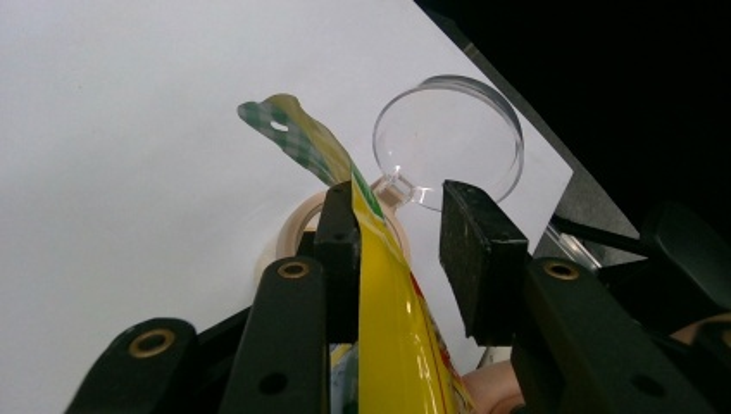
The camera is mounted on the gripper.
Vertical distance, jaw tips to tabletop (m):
0.197
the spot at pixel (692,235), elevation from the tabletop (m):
0.098
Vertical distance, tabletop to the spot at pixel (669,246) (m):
0.095
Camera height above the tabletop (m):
0.290
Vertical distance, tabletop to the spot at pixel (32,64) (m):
0.000
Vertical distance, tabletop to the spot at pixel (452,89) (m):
0.172
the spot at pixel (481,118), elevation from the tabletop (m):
0.169
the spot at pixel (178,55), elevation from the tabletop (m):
0.000
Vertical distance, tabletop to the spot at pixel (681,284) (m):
0.088
